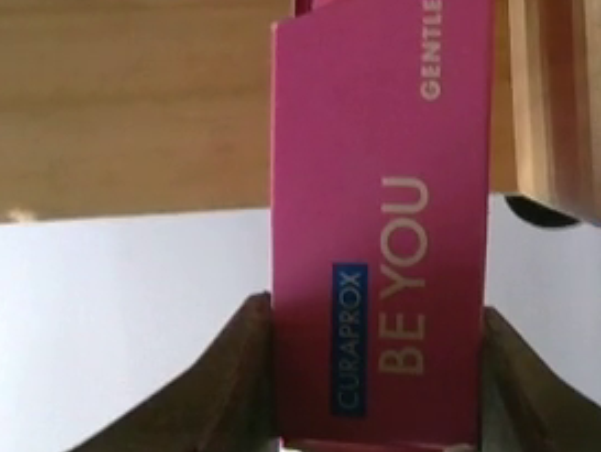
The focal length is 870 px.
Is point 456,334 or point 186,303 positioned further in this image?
point 186,303

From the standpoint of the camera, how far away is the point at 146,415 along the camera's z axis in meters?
0.094

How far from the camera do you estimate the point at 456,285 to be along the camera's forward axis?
0.117 meters

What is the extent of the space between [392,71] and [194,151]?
0.066m

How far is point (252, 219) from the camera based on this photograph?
96.1 centimetres

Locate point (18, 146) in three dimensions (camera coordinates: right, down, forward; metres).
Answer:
(-0.055, -0.016, 0.174)

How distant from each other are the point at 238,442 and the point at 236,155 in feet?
0.317

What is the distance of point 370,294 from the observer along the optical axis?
0.120 meters

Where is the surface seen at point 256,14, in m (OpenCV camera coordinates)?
(-0.009, -0.043, 0.175)

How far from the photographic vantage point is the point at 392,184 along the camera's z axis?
119mm

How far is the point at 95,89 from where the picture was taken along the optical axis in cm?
17.4

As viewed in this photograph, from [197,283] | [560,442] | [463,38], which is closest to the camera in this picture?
[560,442]

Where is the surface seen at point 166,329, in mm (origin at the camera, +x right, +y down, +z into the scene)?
(-148, 115, 989)

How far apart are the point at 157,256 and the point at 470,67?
881 mm

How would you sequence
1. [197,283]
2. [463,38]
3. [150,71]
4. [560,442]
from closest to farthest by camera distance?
[560,442]
[463,38]
[150,71]
[197,283]

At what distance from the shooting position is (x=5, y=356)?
1.007 m

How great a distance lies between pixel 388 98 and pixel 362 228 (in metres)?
0.018

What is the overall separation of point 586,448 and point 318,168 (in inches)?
2.24

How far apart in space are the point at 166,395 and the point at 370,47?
5.4cm

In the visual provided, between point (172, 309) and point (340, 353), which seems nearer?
point (340, 353)

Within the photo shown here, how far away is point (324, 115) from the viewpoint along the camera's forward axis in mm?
122

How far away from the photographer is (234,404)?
9.7 centimetres
